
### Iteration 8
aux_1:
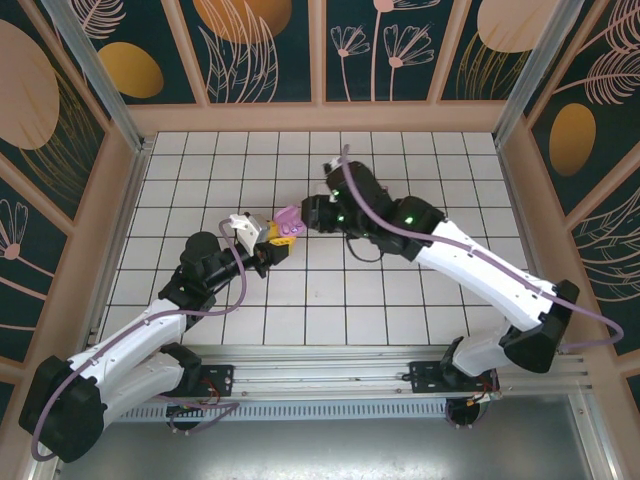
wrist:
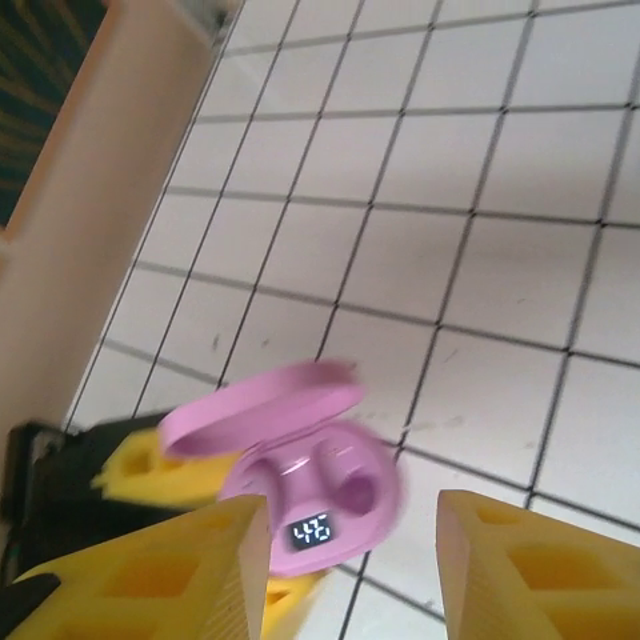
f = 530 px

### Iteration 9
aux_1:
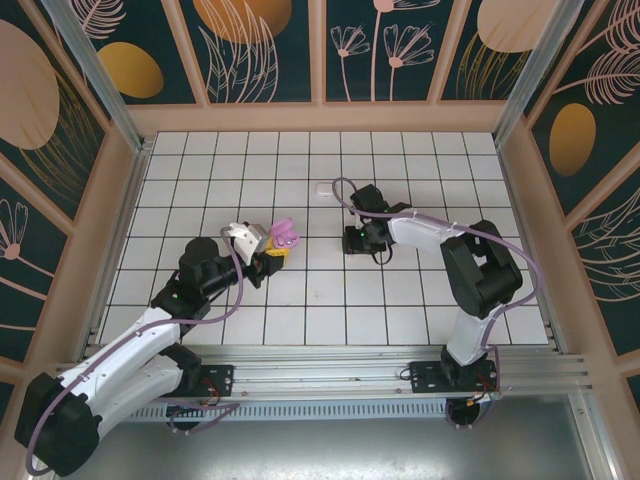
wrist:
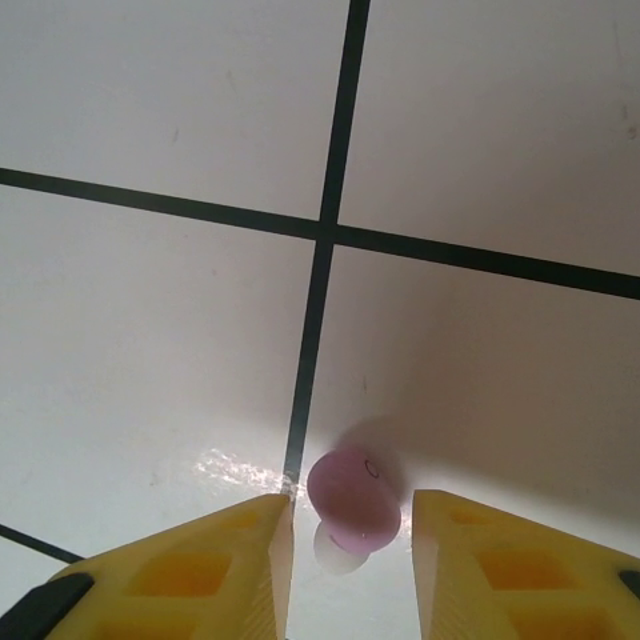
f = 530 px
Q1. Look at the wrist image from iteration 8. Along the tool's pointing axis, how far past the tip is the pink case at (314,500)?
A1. approximately 4.6 cm

